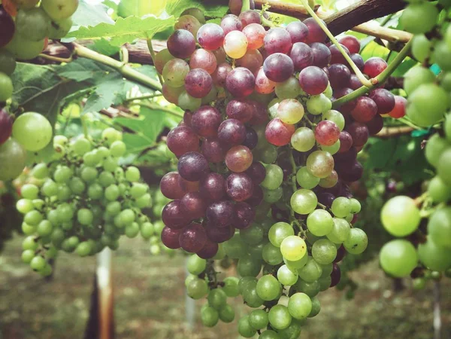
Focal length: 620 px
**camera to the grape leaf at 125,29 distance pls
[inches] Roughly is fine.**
18 inches

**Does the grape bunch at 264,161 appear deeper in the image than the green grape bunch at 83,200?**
no

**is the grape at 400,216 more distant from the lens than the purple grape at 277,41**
no

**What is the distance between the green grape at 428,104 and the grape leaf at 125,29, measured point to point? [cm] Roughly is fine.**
24 centimetres

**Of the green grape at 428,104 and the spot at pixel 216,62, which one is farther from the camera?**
the spot at pixel 216,62

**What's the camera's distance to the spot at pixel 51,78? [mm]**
568 millimetres

